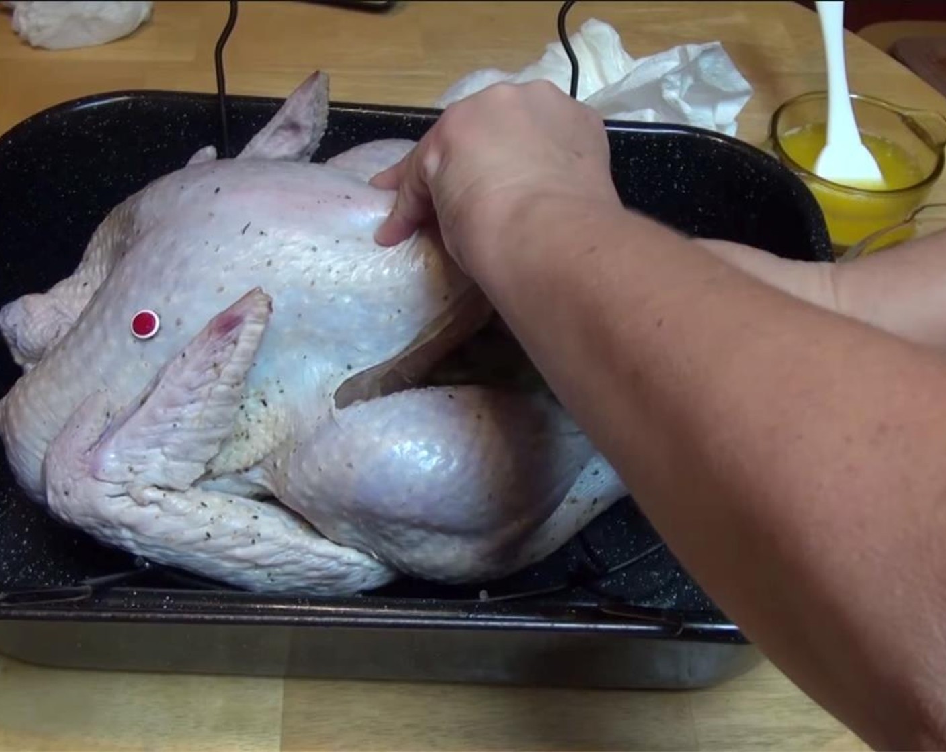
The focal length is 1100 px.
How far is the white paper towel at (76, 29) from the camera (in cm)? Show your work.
Opposite edges: (0, 5), (153, 5)
Actual size: about 16.2 cm
Apparent size = 153 - 0 = 153 px
Depth = focal length * actual size / apparent size = 1100 * 16.2 / 153 = 116.5 cm
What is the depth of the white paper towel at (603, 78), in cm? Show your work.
Opposite edges: (461, 78), (745, 106)
Actual size: about 27.7 cm
Apparent size = sqrt((745 - 461)^2 + (106 - 78)^2) = 285 px
Depth = focal length * actual size / apparent size = 1100 * 27.7 / 285 = 106.9 cm
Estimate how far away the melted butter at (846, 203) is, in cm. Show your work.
Opposite edges: (807, 124), (874, 241)
Actual size: about 12.5 cm
Apparent size = sqrt((874 - 807)^2 + (241 - 124)^2) = 135 px
Depth = focal length * actual size / apparent size = 1100 * 12.5 / 135 = 101.9 cm
